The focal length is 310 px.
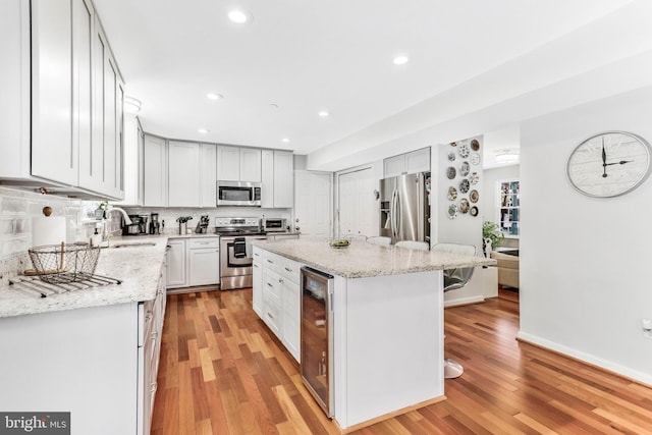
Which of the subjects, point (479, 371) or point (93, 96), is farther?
point (479, 371)

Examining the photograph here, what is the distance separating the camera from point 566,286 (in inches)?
109

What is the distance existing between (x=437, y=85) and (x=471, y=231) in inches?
89.2

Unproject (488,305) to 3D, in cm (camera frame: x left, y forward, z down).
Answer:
(-217, 420, 117)

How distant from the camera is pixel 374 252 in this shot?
8.71 feet

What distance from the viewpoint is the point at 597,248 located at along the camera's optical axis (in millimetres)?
2566

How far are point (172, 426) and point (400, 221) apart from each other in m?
3.45

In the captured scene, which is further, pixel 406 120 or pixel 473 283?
pixel 473 283

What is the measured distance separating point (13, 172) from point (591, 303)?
3.69m

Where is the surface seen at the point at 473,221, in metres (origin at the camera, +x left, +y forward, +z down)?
(-2.02, 4.32, 0.06)

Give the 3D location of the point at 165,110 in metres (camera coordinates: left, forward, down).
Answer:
(1.82, 3.57, -1.22)

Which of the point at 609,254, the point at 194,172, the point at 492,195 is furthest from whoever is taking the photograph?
the point at 492,195

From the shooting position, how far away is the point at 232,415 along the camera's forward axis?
1919 mm

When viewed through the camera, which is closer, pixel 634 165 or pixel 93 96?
pixel 93 96

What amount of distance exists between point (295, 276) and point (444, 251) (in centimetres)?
142

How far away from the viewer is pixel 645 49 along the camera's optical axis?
1.74 metres

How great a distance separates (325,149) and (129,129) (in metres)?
2.89

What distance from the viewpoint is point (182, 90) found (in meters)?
3.01

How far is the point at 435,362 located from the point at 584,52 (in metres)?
2.16

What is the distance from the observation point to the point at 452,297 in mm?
4148

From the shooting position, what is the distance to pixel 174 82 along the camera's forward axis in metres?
2.82

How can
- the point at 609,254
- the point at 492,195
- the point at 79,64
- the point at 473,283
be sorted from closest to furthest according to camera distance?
1. the point at 79,64
2. the point at 609,254
3. the point at 473,283
4. the point at 492,195

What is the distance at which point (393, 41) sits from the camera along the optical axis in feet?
7.05
